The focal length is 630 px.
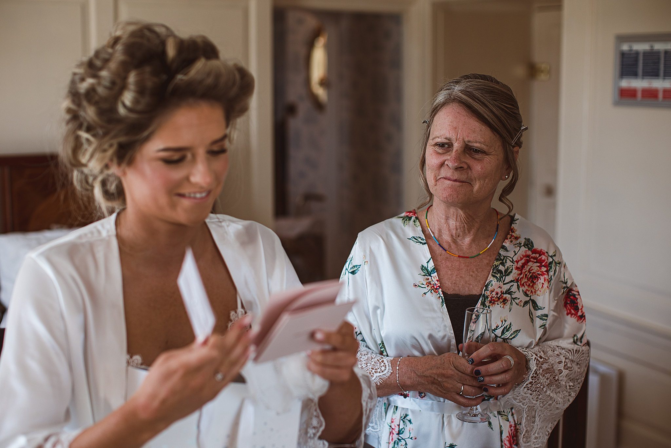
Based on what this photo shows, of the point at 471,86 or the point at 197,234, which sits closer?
the point at 197,234

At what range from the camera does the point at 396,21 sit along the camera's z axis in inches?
203

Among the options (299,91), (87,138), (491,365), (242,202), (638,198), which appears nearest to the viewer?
(87,138)

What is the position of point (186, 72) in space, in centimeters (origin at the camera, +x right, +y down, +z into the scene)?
(-25, -26, 107)

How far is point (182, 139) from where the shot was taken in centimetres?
107

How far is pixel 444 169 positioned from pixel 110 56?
95 centimetres

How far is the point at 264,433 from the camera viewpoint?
4.00 ft

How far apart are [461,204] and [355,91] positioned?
4.35 metres

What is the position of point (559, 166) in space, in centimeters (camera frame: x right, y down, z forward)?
(121, -31, 341)

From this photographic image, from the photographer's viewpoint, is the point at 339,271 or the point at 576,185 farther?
the point at 339,271

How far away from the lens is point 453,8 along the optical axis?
4551 mm

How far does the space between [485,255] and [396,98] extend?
3589mm

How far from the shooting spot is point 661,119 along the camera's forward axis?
2.88m

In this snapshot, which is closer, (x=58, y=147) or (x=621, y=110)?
(x=58, y=147)

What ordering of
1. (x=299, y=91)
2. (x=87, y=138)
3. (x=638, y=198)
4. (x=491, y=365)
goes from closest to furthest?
(x=87, y=138)
(x=491, y=365)
(x=638, y=198)
(x=299, y=91)

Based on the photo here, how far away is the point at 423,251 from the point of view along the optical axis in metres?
1.79

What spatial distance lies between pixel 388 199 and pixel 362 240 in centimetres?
371

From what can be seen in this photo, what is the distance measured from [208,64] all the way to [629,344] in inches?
108

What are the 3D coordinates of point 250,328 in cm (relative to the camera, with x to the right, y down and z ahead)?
(-17, 21, 126)

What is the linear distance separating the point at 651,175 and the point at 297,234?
286cm

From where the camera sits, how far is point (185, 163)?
1.08m

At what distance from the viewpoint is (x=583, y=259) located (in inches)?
131

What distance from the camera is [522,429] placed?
5.69 feet
